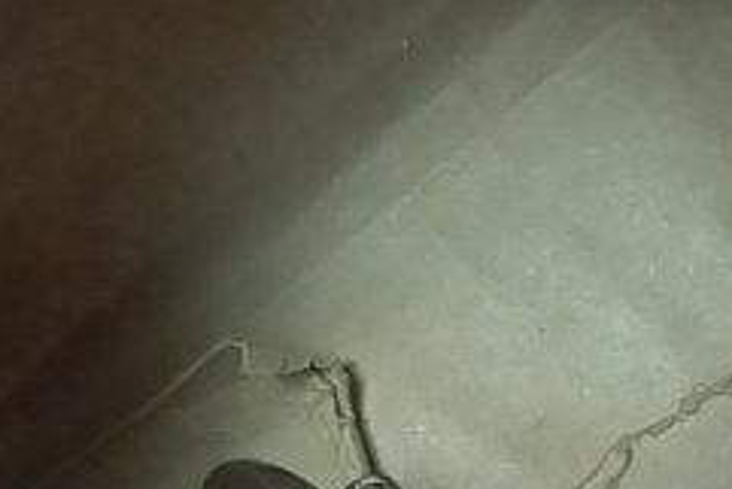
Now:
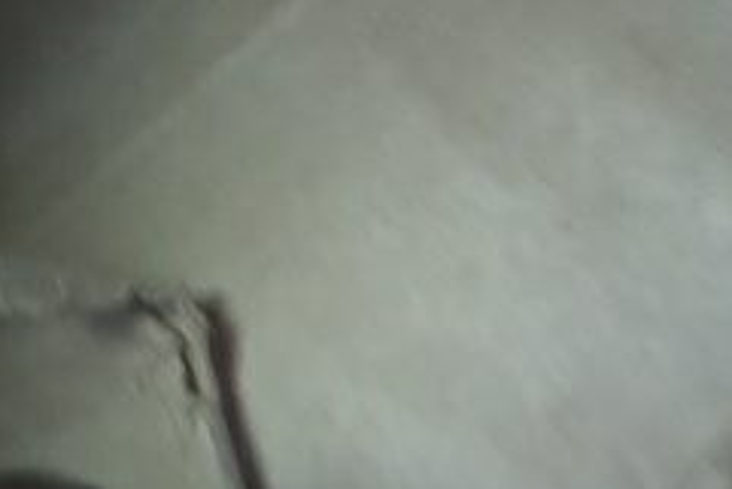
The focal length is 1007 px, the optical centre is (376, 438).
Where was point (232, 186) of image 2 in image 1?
[361, 303]
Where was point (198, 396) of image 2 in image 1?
[344, 418]
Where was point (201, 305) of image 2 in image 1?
[344, 368]
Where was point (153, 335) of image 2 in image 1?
[318, 385]
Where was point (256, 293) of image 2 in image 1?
[373, 362]
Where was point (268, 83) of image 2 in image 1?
[381, 248]
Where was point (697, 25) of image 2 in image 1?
[608, 228]
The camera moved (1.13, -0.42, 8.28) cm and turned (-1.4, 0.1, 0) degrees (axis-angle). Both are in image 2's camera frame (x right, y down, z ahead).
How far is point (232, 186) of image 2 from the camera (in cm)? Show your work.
Match in image 1: (361, 303)
Lens distortion: small
With the camera's turn undone = (361, 303) rotated by (1.4, -0.1, 0) degrees = (359, 278)
Disparity in x = 359 - 232 = 127 px
Pixels from centre = 359 - 376 = -17 px
Depth = (focal length · move right - pixels from centre · move ahead) / disparity = (1007 · 1.13 - (-17) · 8.28) / 127 = (1137.91 - (-140.76)) / 127 = 1278.67 / 127 = 10.1 cm
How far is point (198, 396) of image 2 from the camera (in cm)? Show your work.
Match in image 1: (344, 418)
Lens distortion: small
With the camera's turn undone = (344, 418) rotated by (1.4, -0.1, 0) degrees = (342, 393)
Disparity in x = 342 - 198 = 144 px
Pixels from centre = 342 - 376 = -34 px
Depth = (focal length · move right - pixels from centre · move ahead) / disparity = (1007 · 1.13 - (-34) · 8.28) / 144 = (1137.91 - (-281.52)) / 144 = 1419.43 / 144 = 9.9 cm
